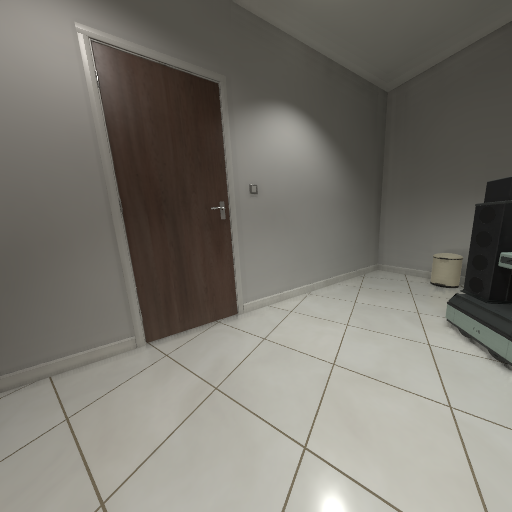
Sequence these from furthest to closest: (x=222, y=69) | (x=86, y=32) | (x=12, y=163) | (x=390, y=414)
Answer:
1. (x=222, y=69)
2. (x=86, y=32)
3. (x=12, y=163)
4. (x=390, y=414)

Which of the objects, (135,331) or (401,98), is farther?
(401,98)

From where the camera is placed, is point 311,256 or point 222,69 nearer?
point 222,69

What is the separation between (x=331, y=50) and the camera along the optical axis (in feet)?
6.228

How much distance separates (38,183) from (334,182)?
8.469 feet

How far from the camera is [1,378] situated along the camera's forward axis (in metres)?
1.047

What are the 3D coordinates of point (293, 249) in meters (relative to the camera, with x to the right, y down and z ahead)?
(0.424, -0.073, 2.061)

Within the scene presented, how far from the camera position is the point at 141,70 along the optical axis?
1205mm

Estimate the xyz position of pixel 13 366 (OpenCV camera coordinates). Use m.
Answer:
(-1.429, 0.651, 1.074)

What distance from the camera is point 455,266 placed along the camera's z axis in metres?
2.071

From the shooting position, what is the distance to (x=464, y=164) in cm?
207.5

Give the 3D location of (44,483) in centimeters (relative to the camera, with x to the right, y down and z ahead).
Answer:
(-76.1, 81.9, 65.6)

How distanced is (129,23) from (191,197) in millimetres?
1080

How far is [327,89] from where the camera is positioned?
2028 millimetres

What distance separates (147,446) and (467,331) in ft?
6.453

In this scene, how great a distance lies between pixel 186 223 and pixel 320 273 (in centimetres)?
171.2

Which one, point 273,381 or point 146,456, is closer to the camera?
point 146,456

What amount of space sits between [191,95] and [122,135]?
1.954 ft

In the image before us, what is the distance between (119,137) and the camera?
1.191m

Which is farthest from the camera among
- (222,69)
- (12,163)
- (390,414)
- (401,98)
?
(401,98)

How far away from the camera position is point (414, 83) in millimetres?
2341

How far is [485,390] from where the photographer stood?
897mm

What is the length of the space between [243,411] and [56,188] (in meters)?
1.607
